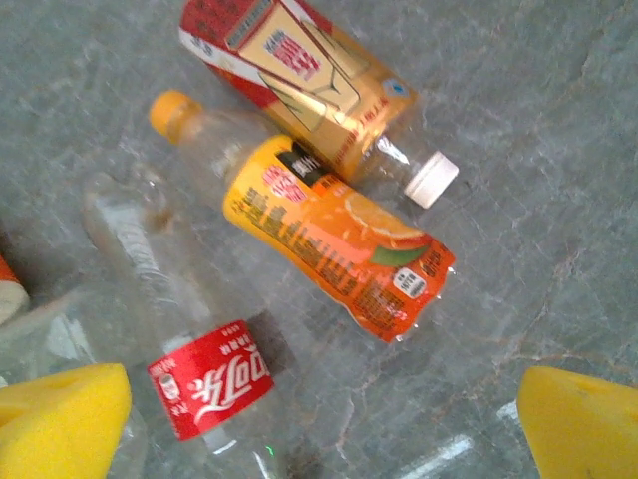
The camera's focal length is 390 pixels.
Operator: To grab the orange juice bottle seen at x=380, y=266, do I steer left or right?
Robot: I'm going with right.
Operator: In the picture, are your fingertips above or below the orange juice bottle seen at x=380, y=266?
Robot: The fingertips appear below the orange juice bottle seen at x=380, y=266 in the picture.
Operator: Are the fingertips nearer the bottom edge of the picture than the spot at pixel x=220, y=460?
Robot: No.
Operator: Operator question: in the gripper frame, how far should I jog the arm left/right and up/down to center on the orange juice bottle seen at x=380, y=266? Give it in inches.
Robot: To line the gripper up with the orange juice bottle seen at x=380, y=266 in its own frame, it should move 1.1 inches to the right and 1.1 inches down.
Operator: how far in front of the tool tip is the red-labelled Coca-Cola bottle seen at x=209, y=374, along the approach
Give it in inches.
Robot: 3.4 inches more.
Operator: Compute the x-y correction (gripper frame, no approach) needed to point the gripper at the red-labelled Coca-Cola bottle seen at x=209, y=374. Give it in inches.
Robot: Move the gripper 2.4 inches to the left and 3.3 inches down.
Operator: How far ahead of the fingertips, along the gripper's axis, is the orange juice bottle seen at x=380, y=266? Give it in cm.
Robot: Close to 10.1 centimetres.
